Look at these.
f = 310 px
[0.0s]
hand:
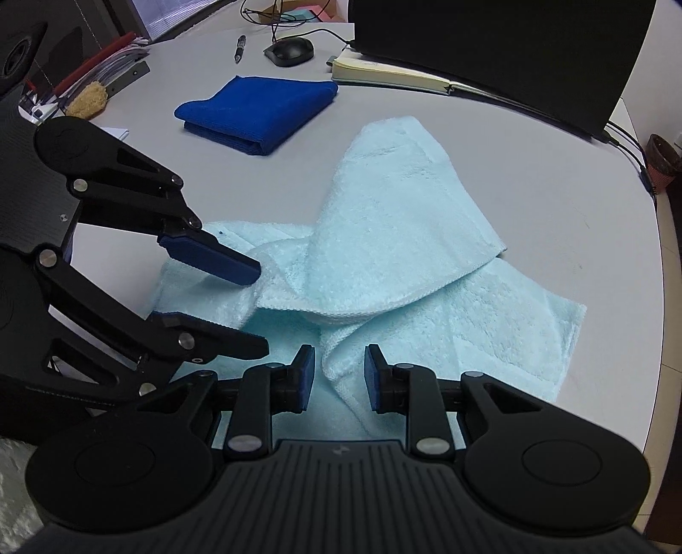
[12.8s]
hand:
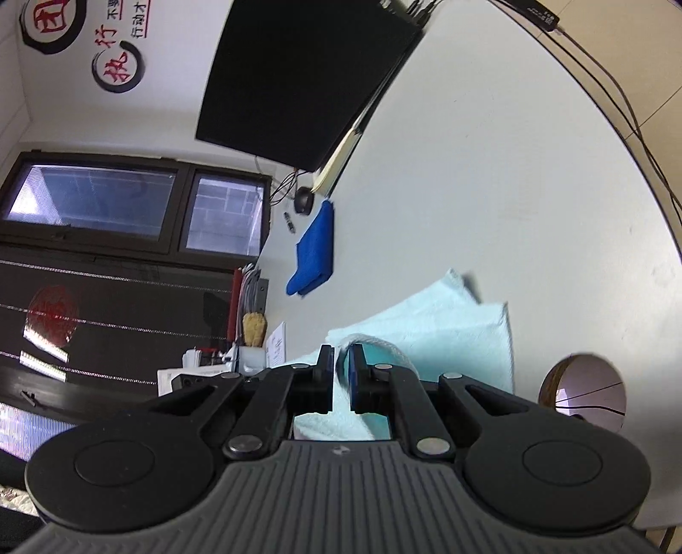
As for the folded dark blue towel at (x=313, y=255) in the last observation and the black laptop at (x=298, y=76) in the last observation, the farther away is the folded dark blue towel.
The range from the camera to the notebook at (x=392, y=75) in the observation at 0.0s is 312 mm.
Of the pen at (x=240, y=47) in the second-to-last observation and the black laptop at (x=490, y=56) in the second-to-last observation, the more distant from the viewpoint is the pen.
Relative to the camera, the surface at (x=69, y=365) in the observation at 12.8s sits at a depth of 1085 mm.
